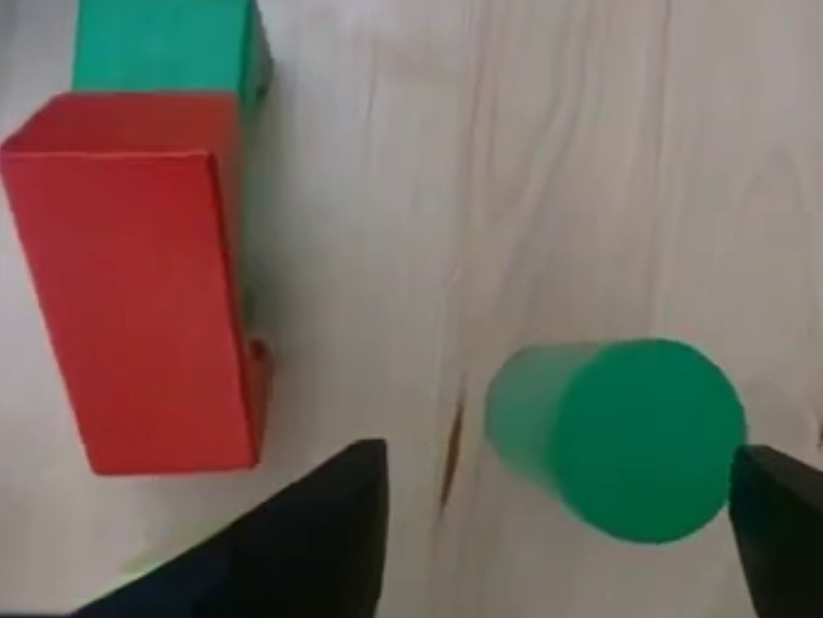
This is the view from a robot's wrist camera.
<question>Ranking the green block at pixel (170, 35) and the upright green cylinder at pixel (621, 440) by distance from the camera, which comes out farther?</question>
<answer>green block</answer>
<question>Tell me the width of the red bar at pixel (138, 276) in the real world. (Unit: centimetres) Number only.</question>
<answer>2.9</answer>
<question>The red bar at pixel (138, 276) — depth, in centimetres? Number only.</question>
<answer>11.7</answer>
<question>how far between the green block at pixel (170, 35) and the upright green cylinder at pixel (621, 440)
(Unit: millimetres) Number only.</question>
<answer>103</answer>
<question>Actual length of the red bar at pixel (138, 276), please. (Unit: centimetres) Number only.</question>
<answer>6.3</answer>
